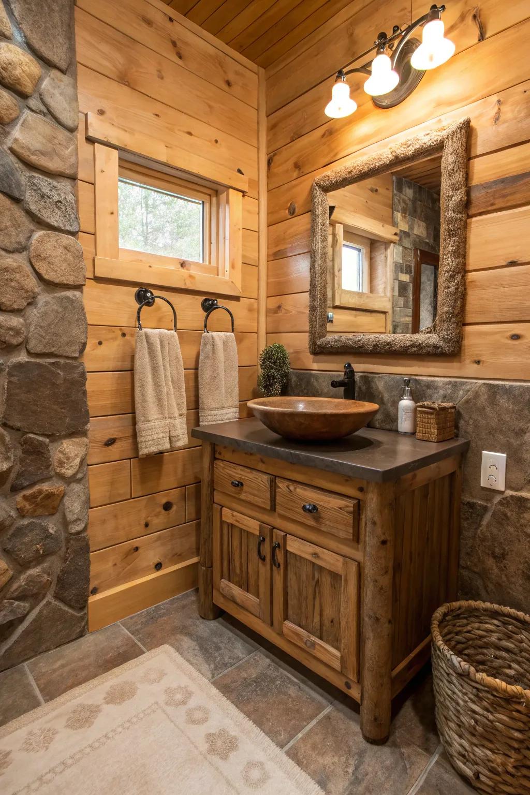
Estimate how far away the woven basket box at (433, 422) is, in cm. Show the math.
Opposite edges: (435, 402), (435, 442)
True size: about 13.7 cm
Apparent size = 442 - 402 = 40 px
Focal length: about 430 px
Depth = focal length * true size / apparent size = 430 * 13.7 / 40 = 147.3 cm
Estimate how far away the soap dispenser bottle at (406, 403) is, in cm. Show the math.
Opposite edges: (407, 377), (406, 434)
True size: about 21.0 cm
Apparent size = sqrt((407 - 406)^2 + (434 - 377)^2) = 57 px
Depth = focal length * true size / apparent size = 430 * 21.0 / 57 = 158.4 cm
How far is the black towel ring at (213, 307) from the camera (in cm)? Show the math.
Opposite edges: (206, 297), (206, 332)
True size: about 15.9 cm
Apparent size = 332 - 297 = 35 px
Depth = focal length * true size / apparent size = 430 * 15.9 / 35 = 195.3 cm
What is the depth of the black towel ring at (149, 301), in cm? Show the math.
Opposite edges: (140, 287), (140, 330)
True size: about 17.5 cm
Apparent size = 330 - 287 = 43 px
Depth = focal length * true size / apparent size = 430 * 17.5 / 43 = 175.0 cm
